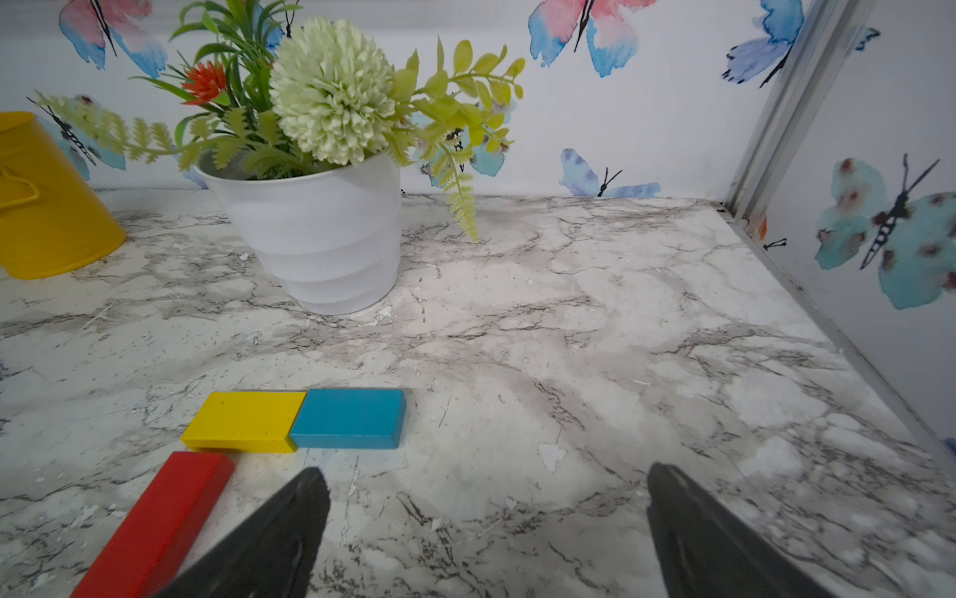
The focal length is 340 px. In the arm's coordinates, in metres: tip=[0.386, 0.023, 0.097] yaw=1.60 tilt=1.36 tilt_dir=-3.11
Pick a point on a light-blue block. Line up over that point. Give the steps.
Light-blue block: pixel (346, 418)
Spot straight below the gripper: (482, 584)
Gap right in the image ≈ -0.079 m
Gap up in the image ≈ 0.067 m
Image right, in the arm's axes = (cos(yaw), sin(yaw)) = (cos(1.60), sin(1.60)) = (-0.029, 1.000)
Image up, in the arm's axes = (-sin(yaw), cos(yaw)) = (-1.000, -0.029)
Move = gap right × image right + gap up × image up = -0.079 × (-0.029, 1.000) + 0.067 × (-1.000, -0.029) = (-0.065, -0.081) m
Goal = tip + move = (0.386, 0.023) + (-0.065, -0.081) = (0.321, -0.058) m
Distance to move = √((-0.065)² + (-0.081)²) = 0.104 m
Lined up before the move (within 0.02 m)? 0.104 ≥ 0.02, so no
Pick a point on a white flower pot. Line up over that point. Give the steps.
White flower pot: pixel (320, 227)
Spot straight below the gripper: (482, 584)
Gap right in the image ≈ -0.103 m
Gap up in the image ≈ 0.145 m
Image right, in the arm's axes = (cos(yaw), sin(yaw)) = (cos(1.60), sin(1.60)) = (-0.029, 1.000)
Image up, in the arm's axes = (-sin(yaw), cos(yaw)) = (-1.000, -0.029)
Move = gap right × image right + gap up × image up = -0.103 × (-0.029, 1.000) + 0.145 × (-1.000, -0.029) = (-0.142, -0.107) m
Goal = tip + move = (0.386, 0.023) + (-0.142, -0.107) = (0.244, -0.084) m
Distance to move = √((-0.142)² + (-0.107)²) = 0.178 m
Lined up before the move (within 0.02 m)? 0.178 ≥ 0.02, so no
